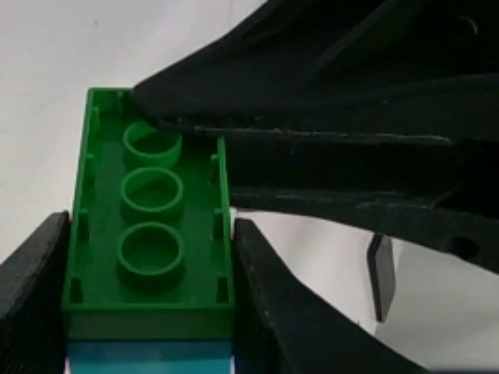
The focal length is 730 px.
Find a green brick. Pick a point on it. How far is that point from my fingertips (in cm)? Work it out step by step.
Where the fingertips would meet: pixel (154, 229), depth ≈ 14.9 cm
Green brick: pixel (151, 220), depth ≈ 14.2 cm
Forward = object depth - fingertip depth = 14.2 - 14.9 = -0.7 cm
Right of the fingertips ≈ 0.0 cm
Down from the fingertips ≈ -0.2 cm
Distance = sqrt(forward^2 + right^2 + down^2) = sqrt((-0.7)^2 + 0.0^2 + (-0.2)^2) = 0.7 cm
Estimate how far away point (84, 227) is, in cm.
14.1
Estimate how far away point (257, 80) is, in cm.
16.8
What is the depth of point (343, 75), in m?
0.169
